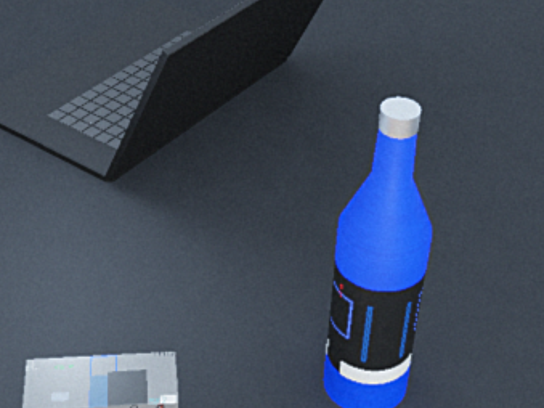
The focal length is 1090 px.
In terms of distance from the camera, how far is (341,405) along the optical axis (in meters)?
0.978

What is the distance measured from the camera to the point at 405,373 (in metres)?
0.964

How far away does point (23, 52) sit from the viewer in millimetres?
1439

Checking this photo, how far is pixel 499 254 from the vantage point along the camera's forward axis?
3.777 feet

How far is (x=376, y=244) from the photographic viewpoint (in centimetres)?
85.6

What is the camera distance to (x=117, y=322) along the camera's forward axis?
41.42 inches

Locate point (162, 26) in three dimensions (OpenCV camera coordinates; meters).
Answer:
(-0.148, -0.241, 1.481)

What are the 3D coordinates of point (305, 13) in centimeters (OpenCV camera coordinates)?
(4.2, -23.4, 134.4)

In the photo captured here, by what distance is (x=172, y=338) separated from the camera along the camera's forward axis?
40.86 inches

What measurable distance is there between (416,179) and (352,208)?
0.394 metres

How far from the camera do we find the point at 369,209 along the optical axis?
85.3 centimetres

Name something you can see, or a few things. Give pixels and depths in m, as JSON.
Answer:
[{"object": "bottle", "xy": [379, 273], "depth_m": 0.869}, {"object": "laptop", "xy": [183, 87], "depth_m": 1.171}]
